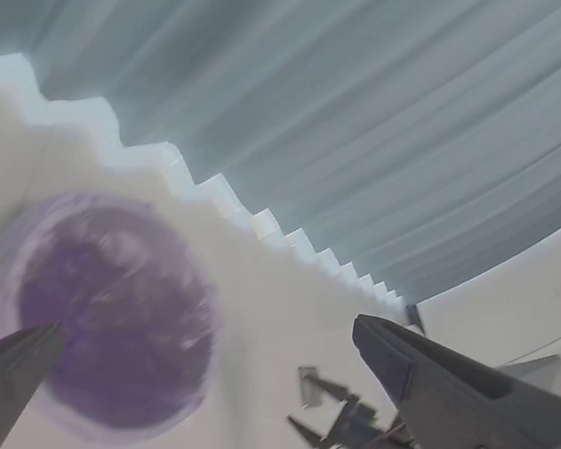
Question: Checking: how far is the spot at [57, 144] from my camera right now?
Answer: 0.488 metres

Question: More than 0.69 metres between the camera and the spot at [124, 237]? (yes/no)
Answer: no

Question: Tell me the distance between the camera and the spot at [136, 7].
Answer: 0.390 metres

Question: Note to self: check how much farther the spot at [359, 299] is from the camera than the spot at [81, 76].
Answer: 1.105 metres

Question: I need to know which is nearer the camera, the spot at [179, 398] or the spot at [466, 329].
Answer: the spot at [179, 398]

